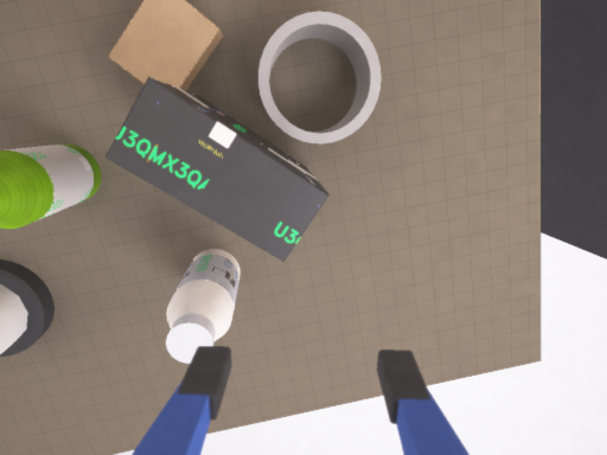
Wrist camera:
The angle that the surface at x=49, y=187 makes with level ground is 90 degrees.
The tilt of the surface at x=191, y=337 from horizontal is 0 degrees.
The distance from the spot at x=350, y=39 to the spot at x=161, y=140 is 16.9 centimeters.
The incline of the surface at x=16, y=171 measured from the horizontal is 64 degrees.
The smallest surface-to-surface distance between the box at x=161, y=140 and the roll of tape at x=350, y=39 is 1.5 centimeters.
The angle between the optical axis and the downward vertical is 16 degrees.
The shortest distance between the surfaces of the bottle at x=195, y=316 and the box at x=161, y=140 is 6.1 centimeters.
